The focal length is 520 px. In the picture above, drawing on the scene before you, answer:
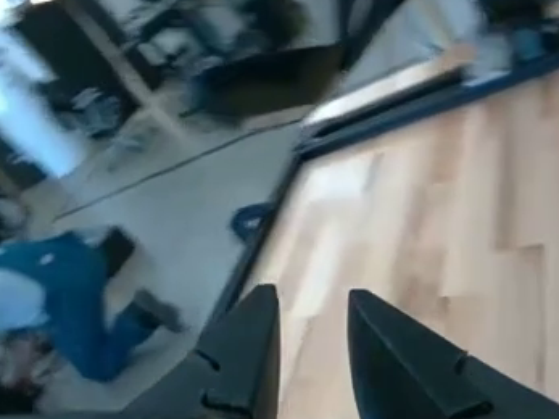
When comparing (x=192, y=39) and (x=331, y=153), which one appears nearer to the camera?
(x=331, y=153)

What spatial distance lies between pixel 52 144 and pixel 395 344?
586.6cm

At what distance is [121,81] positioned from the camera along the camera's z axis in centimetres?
523.6

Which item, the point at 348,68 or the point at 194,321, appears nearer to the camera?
the point at 348,68

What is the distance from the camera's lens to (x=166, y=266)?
303.9 cm

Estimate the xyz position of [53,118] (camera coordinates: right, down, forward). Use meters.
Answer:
(-2.308, -0.927, 5.276)

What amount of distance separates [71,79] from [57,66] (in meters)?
0.174

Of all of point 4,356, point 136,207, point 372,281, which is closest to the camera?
point 372,281

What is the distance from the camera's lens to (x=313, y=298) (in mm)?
580

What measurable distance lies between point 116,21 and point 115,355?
12.148 ft

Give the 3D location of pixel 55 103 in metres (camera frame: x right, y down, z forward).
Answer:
(-2.248, -1.055, 5.178)

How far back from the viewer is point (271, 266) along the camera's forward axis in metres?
0.679

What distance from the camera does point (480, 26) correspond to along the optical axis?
0.628m

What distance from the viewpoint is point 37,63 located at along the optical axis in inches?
197.06

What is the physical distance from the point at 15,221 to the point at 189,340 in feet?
5.460

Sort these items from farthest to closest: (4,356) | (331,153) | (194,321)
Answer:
1. (4,356)
2. (194,321)
3. (331,153)

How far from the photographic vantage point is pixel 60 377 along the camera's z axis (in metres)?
2.770

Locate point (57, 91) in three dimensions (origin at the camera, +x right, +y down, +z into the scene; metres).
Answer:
(-2.210, -1.172, 5.128)

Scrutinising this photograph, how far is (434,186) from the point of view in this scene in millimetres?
599

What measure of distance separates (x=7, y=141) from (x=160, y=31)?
2109 mm

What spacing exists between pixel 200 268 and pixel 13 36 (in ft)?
11.591

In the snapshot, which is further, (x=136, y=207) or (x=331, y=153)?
(x=136, y=207)

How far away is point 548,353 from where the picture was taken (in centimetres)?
37.3
